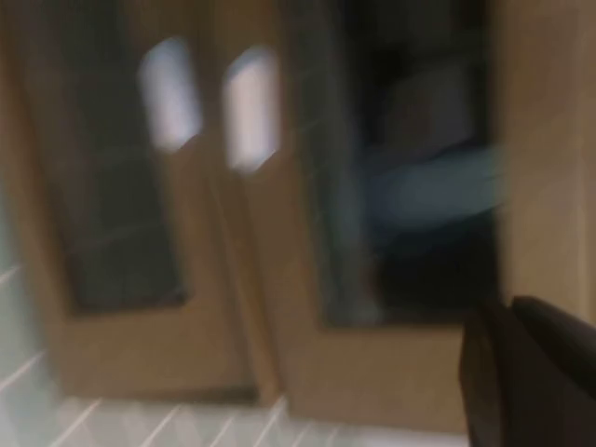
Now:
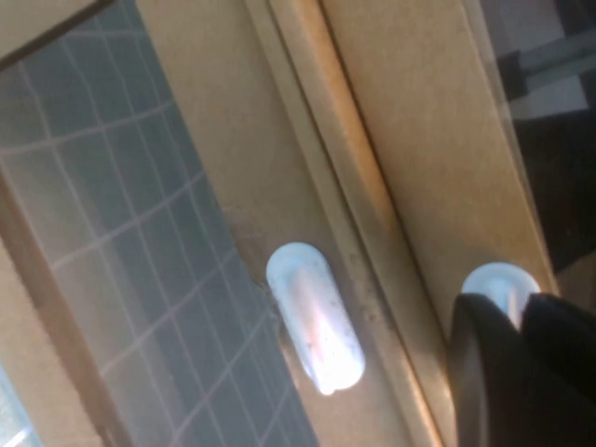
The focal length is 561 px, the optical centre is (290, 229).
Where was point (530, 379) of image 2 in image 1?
on the gripper
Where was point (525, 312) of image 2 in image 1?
on the gripper
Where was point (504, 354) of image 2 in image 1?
on the gripper
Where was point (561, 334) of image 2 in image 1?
on the gripper
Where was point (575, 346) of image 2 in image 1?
on the gripper
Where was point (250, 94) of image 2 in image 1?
out of view
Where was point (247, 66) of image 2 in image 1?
out of view
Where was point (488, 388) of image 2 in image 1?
on the gripper
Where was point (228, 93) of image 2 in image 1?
out of view
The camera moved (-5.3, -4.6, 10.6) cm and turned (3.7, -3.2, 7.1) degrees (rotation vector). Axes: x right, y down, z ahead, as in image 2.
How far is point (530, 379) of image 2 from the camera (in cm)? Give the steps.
Match in image 1: it moves with the camera, so can't triangulate
Depth by eye ≈ 8.1 cm
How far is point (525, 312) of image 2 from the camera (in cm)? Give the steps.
Match in image 1: it moves with the camera, so can't triangulate
Depth by eye ≈ 10.6 cm
